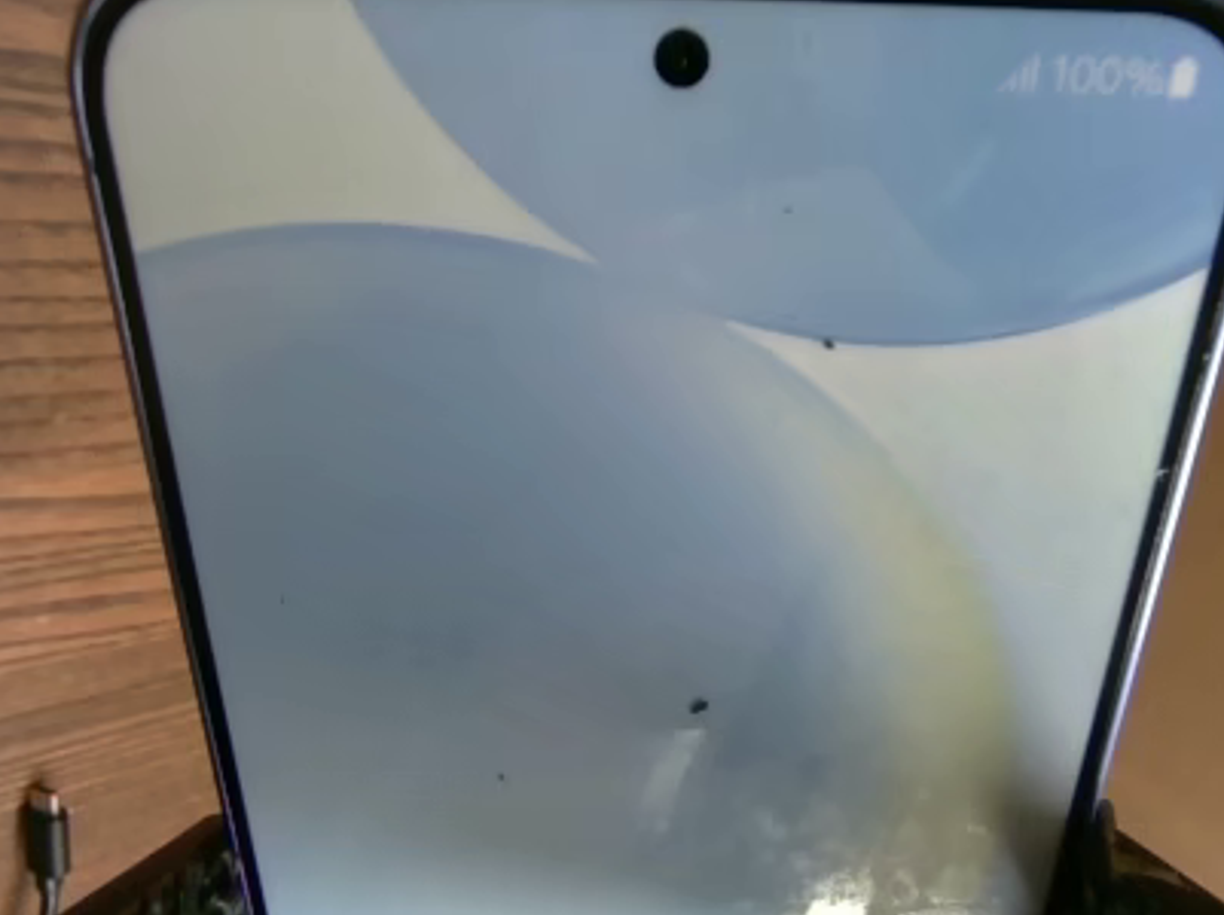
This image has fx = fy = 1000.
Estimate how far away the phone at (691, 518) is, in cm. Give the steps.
Real span ~ 7.5 cm
Endpoints: (163, 518), (1176, 518)
Span in the image = 1176 - 163 = 1013 px
Depth = focal length * real span / span in the image = 1000 * 7.5 / 1013 = 7.4 cm
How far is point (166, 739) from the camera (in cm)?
29.6
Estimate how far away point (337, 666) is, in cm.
7.8
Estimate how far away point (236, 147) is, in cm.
6.3
